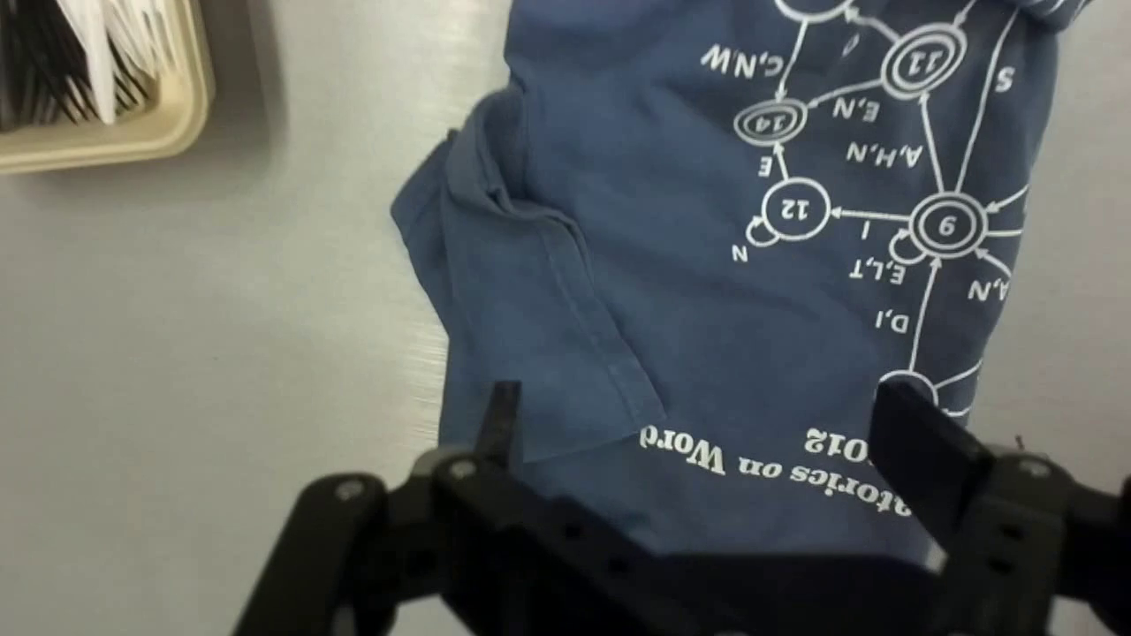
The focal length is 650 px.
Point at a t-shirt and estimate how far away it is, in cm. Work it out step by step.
Location: (712, 217)
Edges: (412, 261), (1010, 280)
Span in the image = sqrt((1010 - 412)**2 + (280 - 261)**2) = 598 px
Physical span ~ 26.1 cm
Depth = focal length * physical span / span in the image = 650 * 26.1 / 598 = 28.4 cm
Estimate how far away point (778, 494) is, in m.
0.32
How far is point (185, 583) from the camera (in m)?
0.41
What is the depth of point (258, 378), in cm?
36.3
